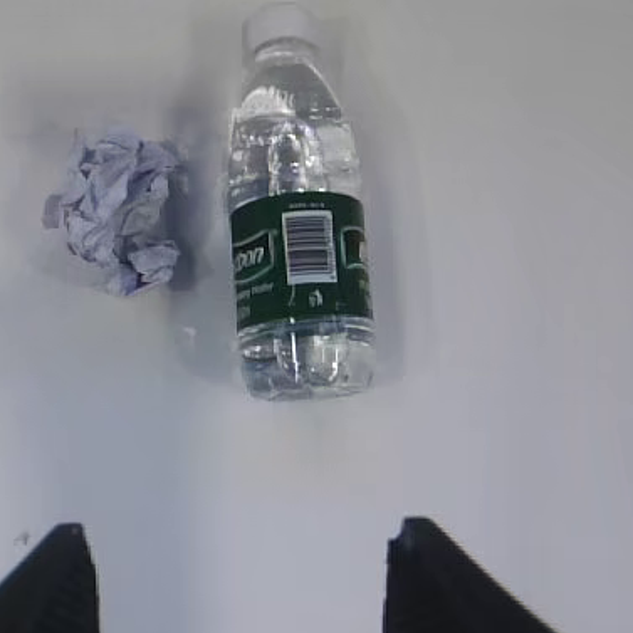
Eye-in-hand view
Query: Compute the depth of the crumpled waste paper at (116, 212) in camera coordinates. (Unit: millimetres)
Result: 349 mm
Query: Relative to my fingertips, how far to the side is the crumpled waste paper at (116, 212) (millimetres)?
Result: left by 46 mm
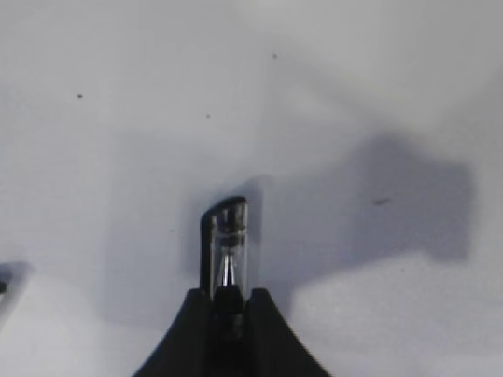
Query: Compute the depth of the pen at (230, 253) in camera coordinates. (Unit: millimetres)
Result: 117 mm
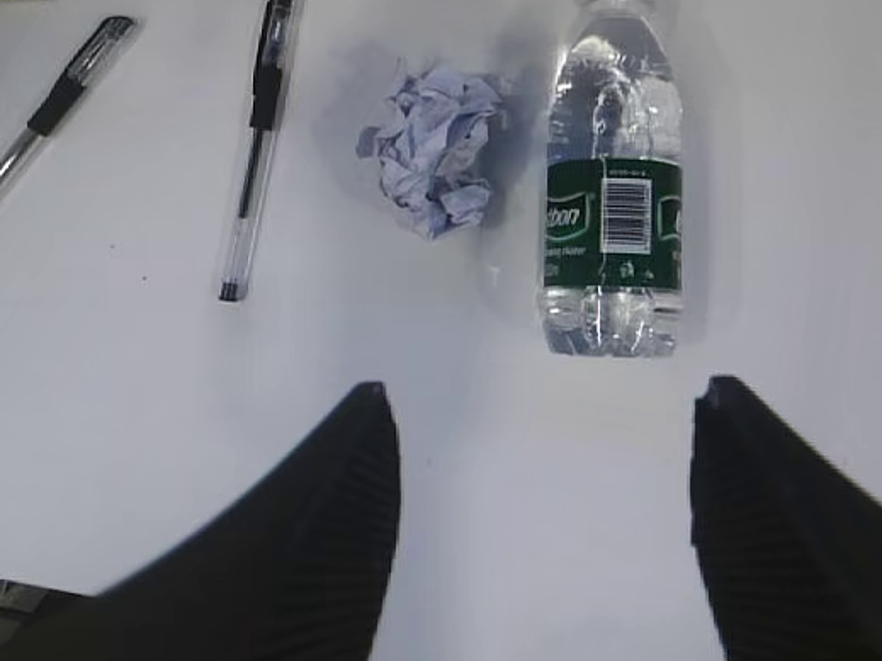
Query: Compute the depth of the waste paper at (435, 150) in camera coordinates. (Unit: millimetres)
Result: 342 mm
